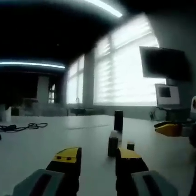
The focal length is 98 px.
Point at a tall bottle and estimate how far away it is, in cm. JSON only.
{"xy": [118, 121], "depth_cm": 35.5}
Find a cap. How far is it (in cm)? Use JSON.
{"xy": [131, 146], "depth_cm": 26.7}
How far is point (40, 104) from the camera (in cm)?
132.1
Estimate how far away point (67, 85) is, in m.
4.162
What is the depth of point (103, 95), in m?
2.220
